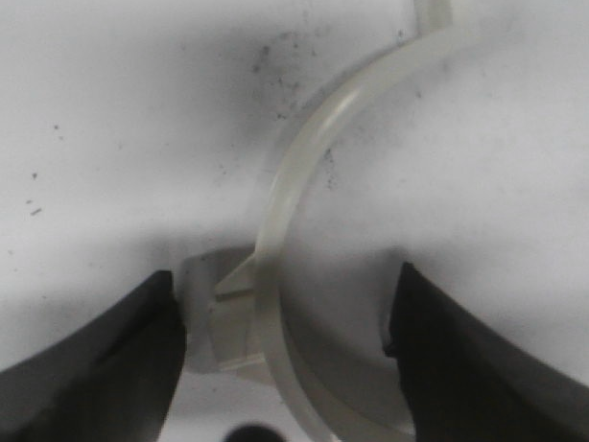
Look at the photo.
- Camera-wise, the spot at pixel (296, 58) or the spot at pixel (577, 360), which is closer? Use a full sentence.
- Looking at the spot at pixel (296, 58) and the spot at pixel (577, 360), the camera sits closer to the spot at pixel (296, 58).
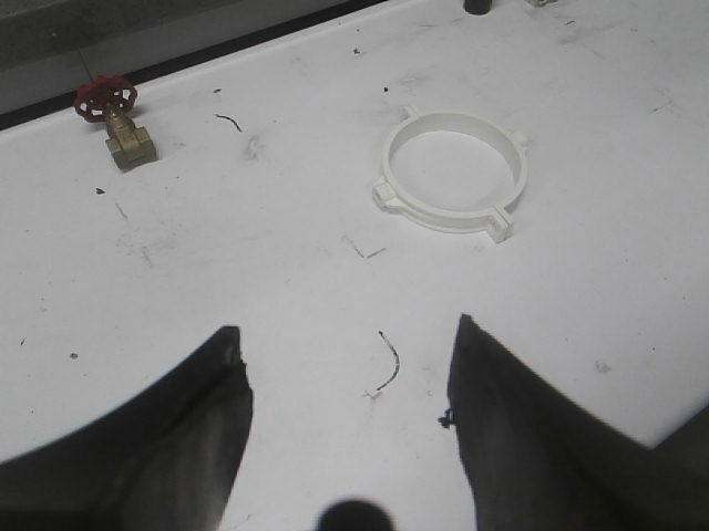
- Camera-wise, the spot at pixel (335, 350) or the spot at pixel (376, 217), which is closer? Use a full sentence.
- Looking at the spot at pixel (335, 350) and the spot at pixel (376, 217), the camera sits closer to the spot at pixel (335, 350).
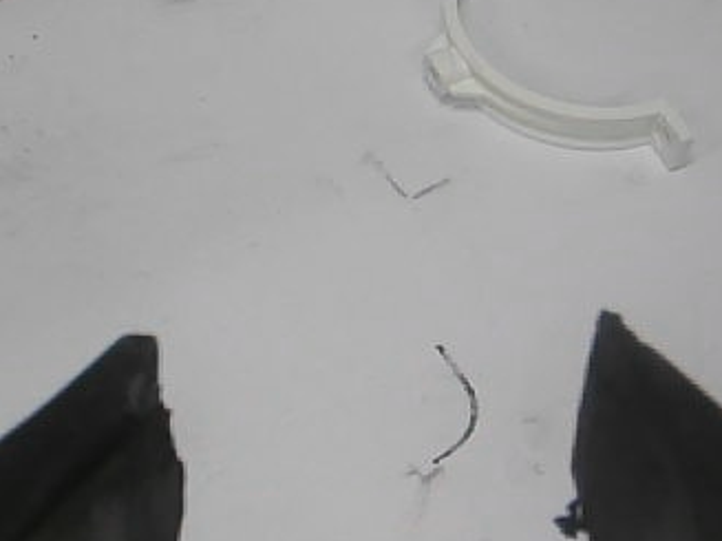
- Camera-wise, the spot at pixel (535, 385) or the spot at pixel (87, 91), which is closer? Use a full sentence.
- Looking at the spot at pixel (535, 385) and the spot at pixel (87, 91), the camera sits closer to the spot at pixel (535, 385).
